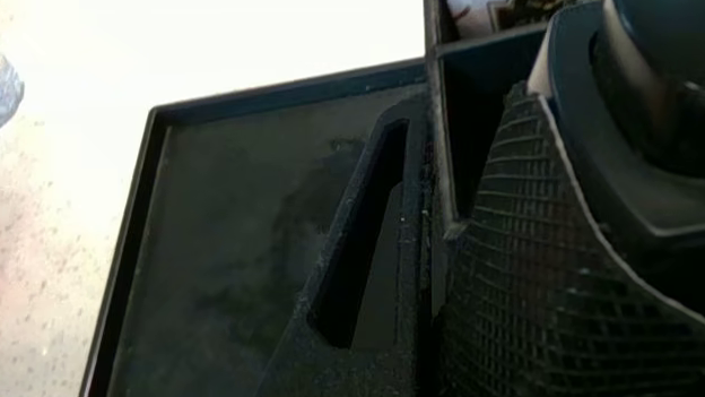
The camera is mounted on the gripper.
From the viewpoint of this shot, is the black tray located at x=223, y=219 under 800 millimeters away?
Yes.
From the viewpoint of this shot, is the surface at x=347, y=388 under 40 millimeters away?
No.
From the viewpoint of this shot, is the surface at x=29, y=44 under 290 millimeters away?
No.
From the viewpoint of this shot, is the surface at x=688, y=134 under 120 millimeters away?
Yes.
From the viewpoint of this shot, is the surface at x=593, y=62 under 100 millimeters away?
Yes.
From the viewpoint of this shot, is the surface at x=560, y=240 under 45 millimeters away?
No.
